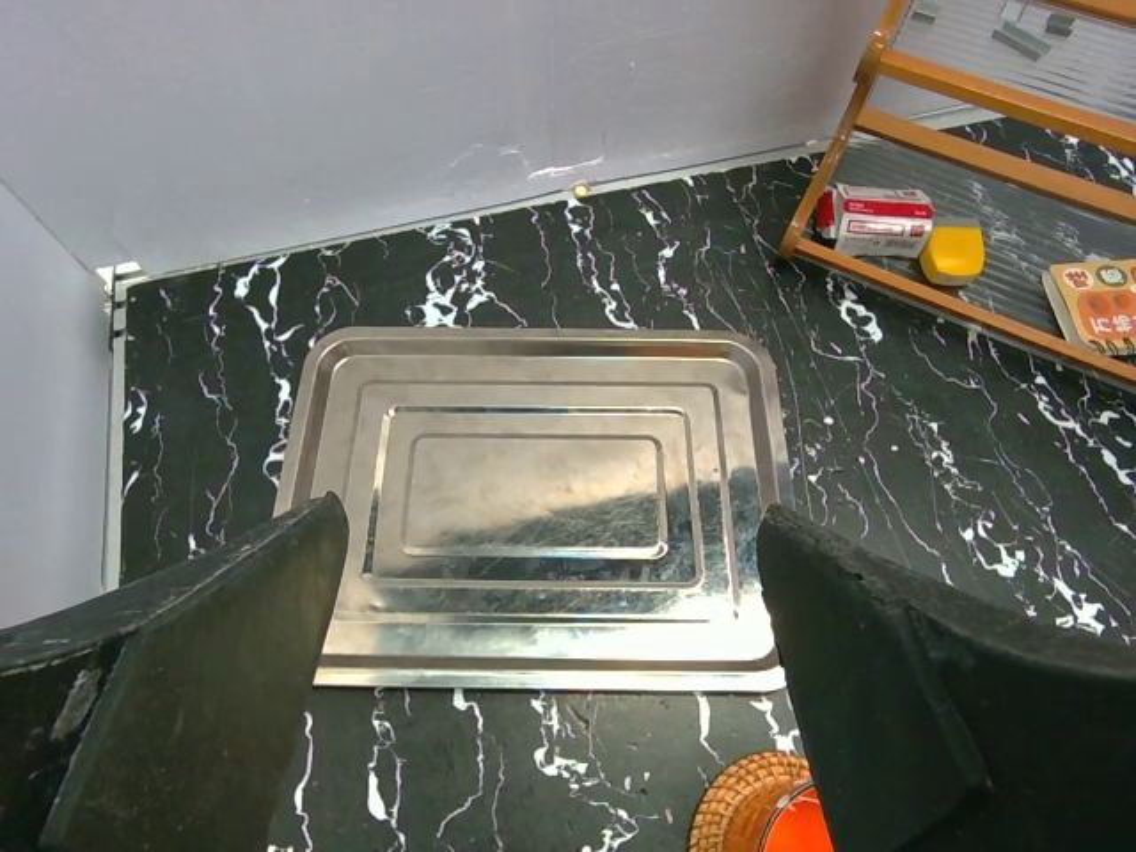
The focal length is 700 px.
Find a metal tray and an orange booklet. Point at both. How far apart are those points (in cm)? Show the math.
Metal tray: at (554, 492), depth ≈ 47.9 cm
Orange booklet: at (1090, 293), depth ≈ 53.0 cm
Difference across the image ≈ 43.9 cm
Depth difference = 53.0 − 47.9 = 5.1 cm
Total distance = √(difference across the image² + depth difference²) = √(43.9² + 5.1²) = 44.2 cm
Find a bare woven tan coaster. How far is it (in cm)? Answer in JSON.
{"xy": [739, 803], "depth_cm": 38.8}
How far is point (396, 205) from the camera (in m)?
0.58
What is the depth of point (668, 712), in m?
0.42
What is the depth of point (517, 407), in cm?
50.8
